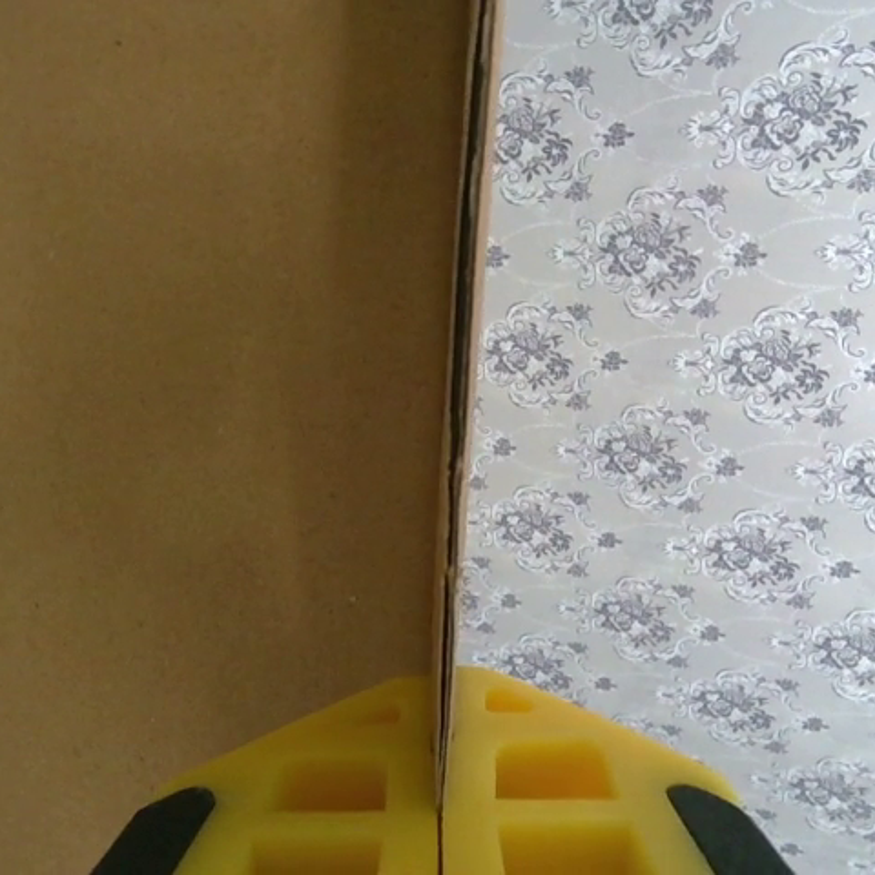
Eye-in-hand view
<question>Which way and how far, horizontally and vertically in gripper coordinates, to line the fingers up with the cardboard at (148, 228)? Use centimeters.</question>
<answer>4.6 centimeters to the left; 5.4 centimeters up.</answer>
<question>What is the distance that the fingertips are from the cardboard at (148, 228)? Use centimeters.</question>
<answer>8.6 centimeters.</answer>
